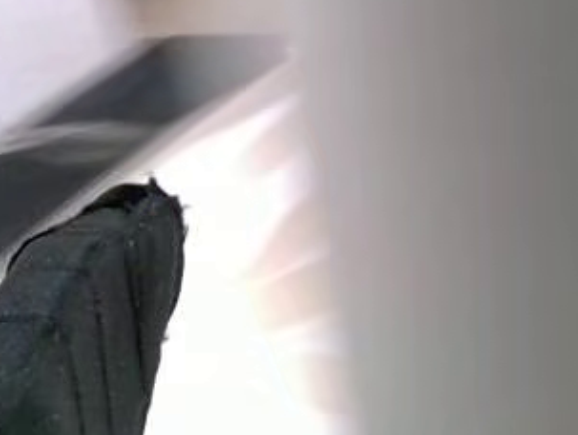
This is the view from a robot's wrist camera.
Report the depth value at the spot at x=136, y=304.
~87 millimeters
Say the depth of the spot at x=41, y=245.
~88 millimeters
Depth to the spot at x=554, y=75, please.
~58 millimeters
